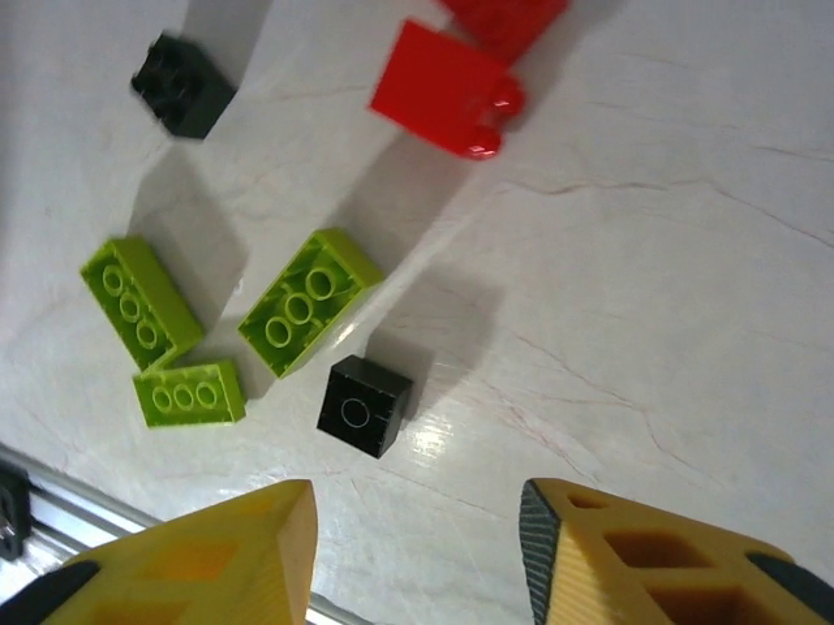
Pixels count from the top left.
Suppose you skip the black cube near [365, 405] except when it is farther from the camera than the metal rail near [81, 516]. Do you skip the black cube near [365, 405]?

Yes.

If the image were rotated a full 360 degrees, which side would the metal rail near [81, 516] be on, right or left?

Left.

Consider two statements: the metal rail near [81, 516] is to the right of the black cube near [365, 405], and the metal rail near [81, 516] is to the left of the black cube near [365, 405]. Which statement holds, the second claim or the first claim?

The second claim.

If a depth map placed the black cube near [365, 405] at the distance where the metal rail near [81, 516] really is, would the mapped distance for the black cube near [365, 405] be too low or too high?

Too high.

